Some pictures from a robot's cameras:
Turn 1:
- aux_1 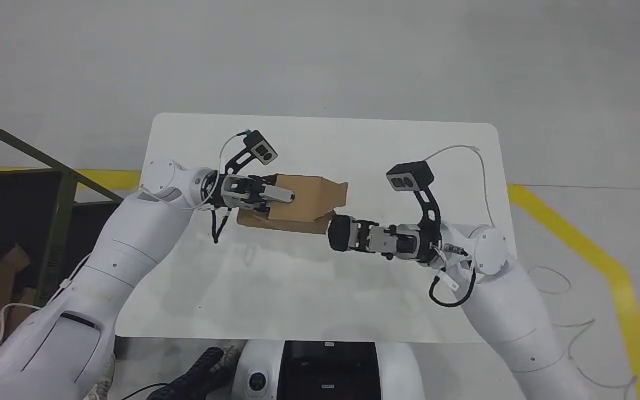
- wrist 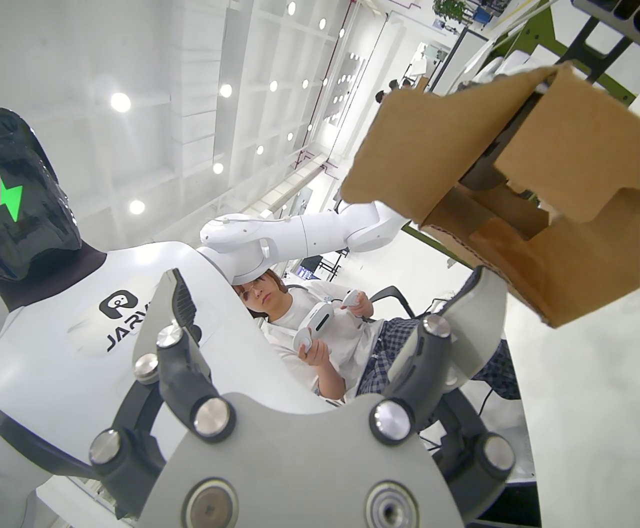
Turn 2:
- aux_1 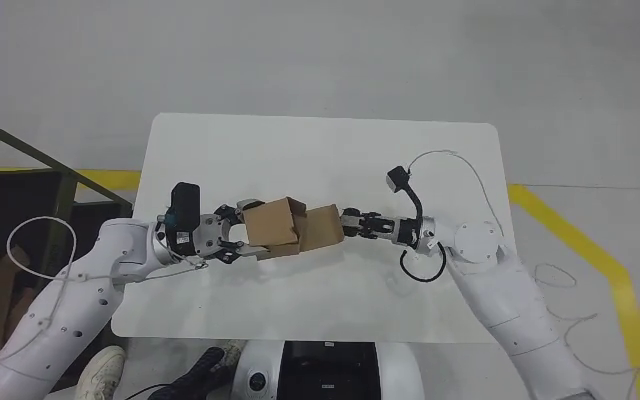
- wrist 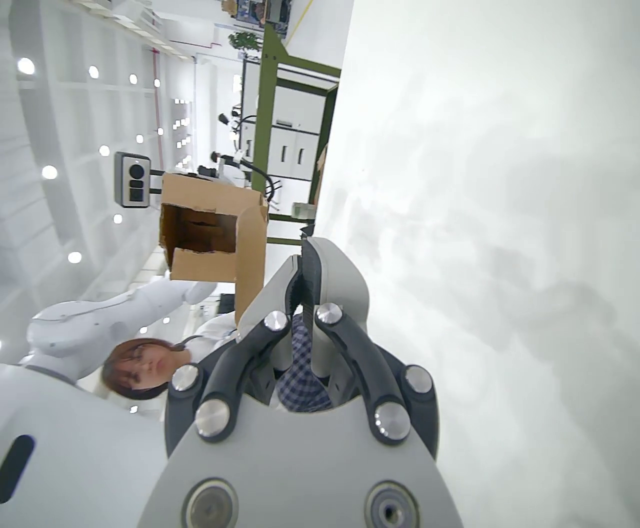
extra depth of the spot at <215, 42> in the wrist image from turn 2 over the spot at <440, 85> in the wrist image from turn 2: 475 centimeters
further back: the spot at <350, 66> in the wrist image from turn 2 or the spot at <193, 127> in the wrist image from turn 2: the spot at <193, 127> in the wrist image from turn 2
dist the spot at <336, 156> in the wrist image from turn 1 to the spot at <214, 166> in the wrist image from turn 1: 346 centimeters
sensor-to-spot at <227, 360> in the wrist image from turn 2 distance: 7 centimeters
